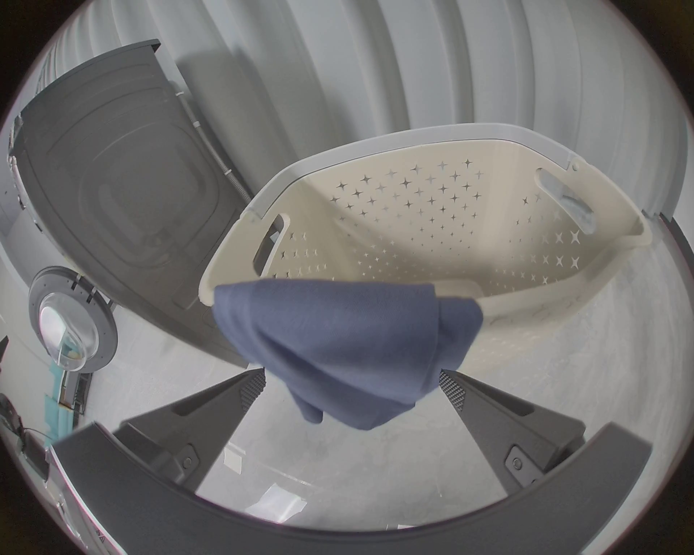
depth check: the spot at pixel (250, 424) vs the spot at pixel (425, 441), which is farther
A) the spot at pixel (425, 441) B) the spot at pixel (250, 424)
B
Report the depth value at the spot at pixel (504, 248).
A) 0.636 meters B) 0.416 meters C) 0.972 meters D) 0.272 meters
D
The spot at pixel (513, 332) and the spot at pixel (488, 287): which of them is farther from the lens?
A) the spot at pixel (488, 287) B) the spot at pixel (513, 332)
A
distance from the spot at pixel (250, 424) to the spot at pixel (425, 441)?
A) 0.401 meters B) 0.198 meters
A
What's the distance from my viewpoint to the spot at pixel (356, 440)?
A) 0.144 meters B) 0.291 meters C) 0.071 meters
B
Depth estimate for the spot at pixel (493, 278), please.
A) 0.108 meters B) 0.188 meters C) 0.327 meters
C
